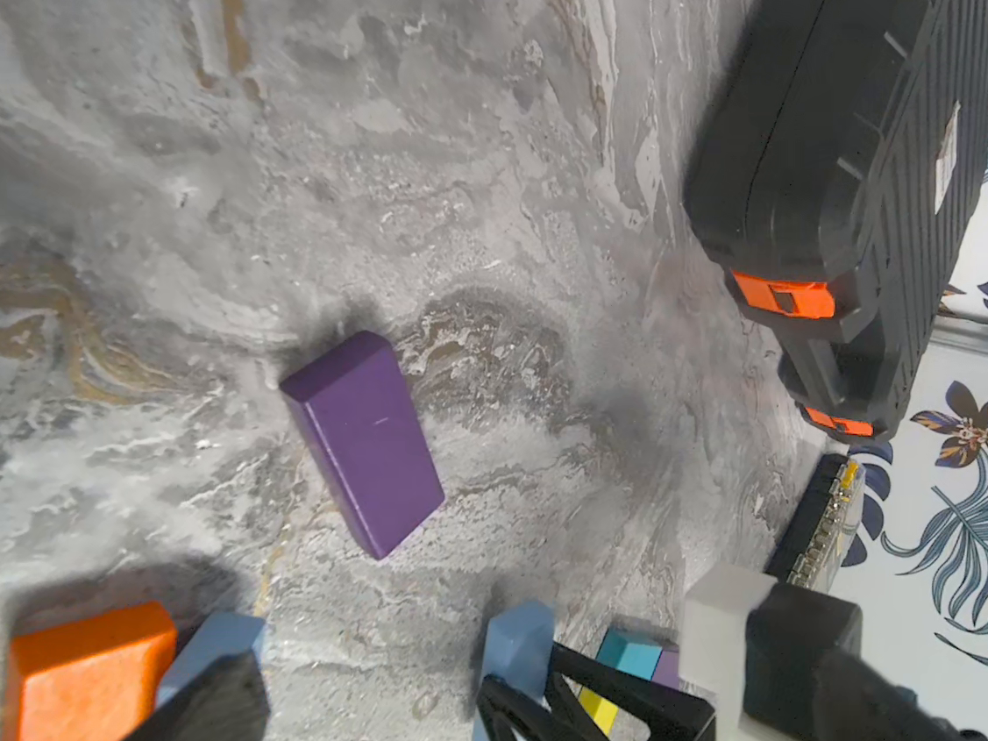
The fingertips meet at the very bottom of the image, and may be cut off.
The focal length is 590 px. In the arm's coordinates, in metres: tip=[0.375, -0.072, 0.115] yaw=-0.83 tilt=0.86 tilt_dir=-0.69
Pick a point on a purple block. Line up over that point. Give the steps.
Purple block: at (366, 445)
Going straight down, the gripper lands at: (250, 465)
Error right in the image: about 0.025 m
Error up in the image: about 0.000 m
Image right, in the arm's axes = (cos(yaw), sin(yaw)) = (cos(-0.83), sin(-0.83)) = (0.675, -0.738)
Image up, in the arm's axes = (-sin(yaw), cos(yaw)) = (0.738, 0.675)
Move = error right * image right + error up * image up = 0.025 * (0.675, -0.738) + 0.000 * (0.738, 0.675) = (0.017, -0.018) m
New position = tip + move = (0.375, -0.072) + (0.017, -0.018) = (0.392, -0.090) m
Distance to move = sqrt(0.017^2 + (-0.018)^2) = 0.025 m
Lined up before the move (within 0.02 m)? 0.025 >= 0.02, so no
